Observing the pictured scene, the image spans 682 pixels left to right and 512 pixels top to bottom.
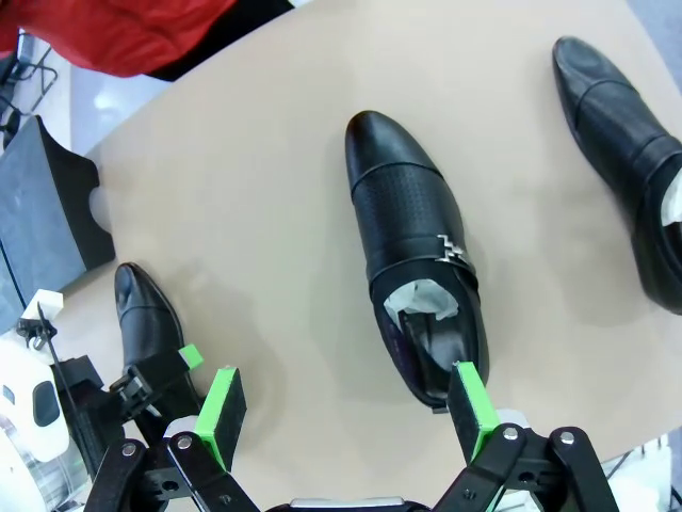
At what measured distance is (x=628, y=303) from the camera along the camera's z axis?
0.296 metres

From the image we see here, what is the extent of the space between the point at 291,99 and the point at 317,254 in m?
0.173

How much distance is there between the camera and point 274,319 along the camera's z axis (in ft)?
1.343

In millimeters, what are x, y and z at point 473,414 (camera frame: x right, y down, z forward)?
(39, 44, 103)

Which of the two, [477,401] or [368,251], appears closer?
[477,401]

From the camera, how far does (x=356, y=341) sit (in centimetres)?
38.1

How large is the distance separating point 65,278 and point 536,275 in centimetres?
57.6

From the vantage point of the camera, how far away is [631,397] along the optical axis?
0.961ft

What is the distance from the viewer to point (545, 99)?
0.315 metres

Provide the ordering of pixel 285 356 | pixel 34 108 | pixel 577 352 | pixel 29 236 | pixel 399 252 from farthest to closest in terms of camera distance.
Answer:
pixel 34 108
pixel 29 236
pixel 285 356
pixel 577 352
pixel 399 252

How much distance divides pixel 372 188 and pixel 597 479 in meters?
0.282

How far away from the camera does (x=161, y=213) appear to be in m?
0.457

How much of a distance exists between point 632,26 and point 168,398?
653 millimetres

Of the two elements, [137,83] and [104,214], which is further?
[137,83]

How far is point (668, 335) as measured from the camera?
0.918ft

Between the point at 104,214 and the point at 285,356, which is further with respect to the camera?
the point at 104,214

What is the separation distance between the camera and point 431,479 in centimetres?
35.9

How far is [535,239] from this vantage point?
325 mm

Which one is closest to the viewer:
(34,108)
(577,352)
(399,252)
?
(399,252)

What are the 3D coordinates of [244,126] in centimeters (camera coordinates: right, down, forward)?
(-11.1, -15.7, 41.6)

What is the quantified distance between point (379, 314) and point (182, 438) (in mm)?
204

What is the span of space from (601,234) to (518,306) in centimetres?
10.7

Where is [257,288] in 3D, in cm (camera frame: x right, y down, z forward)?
(-9.2, 2.7, 41.4)
